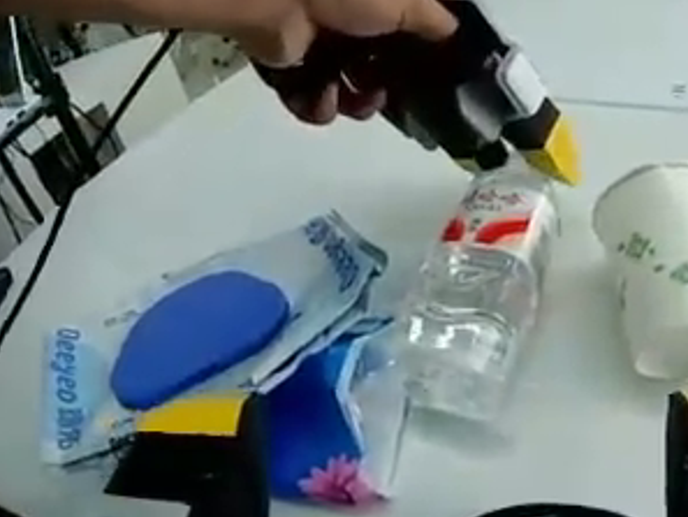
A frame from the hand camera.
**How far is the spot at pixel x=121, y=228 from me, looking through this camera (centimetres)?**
Around 51.2 centimetres

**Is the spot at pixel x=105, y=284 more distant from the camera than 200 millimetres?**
Yes

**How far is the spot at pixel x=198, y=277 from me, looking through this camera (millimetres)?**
Around 296 millimetres

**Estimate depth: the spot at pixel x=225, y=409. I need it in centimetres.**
Around 10.6 centimetres

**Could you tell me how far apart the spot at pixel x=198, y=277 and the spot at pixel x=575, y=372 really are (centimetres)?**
Around 22.0 centimetres

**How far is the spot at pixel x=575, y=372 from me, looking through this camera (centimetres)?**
Around 21.6 centimetres

